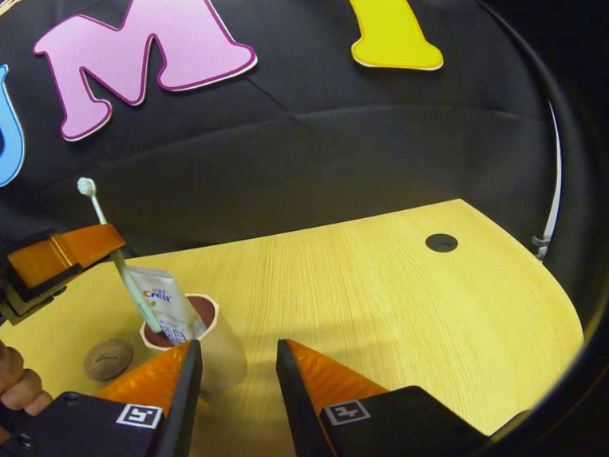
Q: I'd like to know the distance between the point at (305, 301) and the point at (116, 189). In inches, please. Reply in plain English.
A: A straight line from the point at (305, 301) to the point at (116, 189) would be 15.9 in long.
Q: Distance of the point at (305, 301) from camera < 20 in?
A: Yes
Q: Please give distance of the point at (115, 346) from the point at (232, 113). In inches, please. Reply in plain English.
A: A string stretched from the point at (115, 346) to the point at (232, 113) would measure 17.4 in.
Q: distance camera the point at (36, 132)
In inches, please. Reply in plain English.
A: The point at (36, 132) has a depth from the camera of 9.9 in.
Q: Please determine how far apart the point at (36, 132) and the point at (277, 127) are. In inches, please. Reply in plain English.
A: Between the point at (36, 132) and the point at (277, 127), the distance is 18.7 in.
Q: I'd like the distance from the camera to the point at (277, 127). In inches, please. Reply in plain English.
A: The depth at the point at (277, 127) is 14.2 in.
